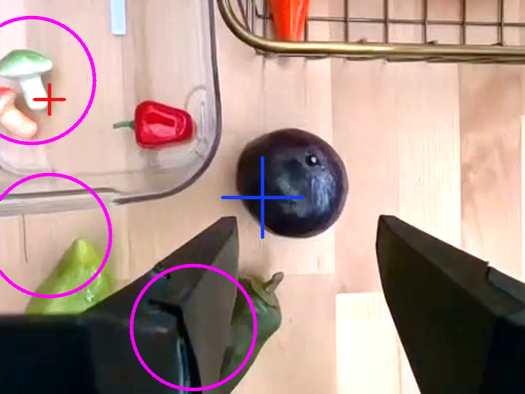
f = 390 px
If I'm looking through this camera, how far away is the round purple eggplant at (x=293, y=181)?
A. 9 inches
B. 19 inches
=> A. 9 inches
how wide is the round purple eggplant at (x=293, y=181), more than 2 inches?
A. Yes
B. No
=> A. Yes
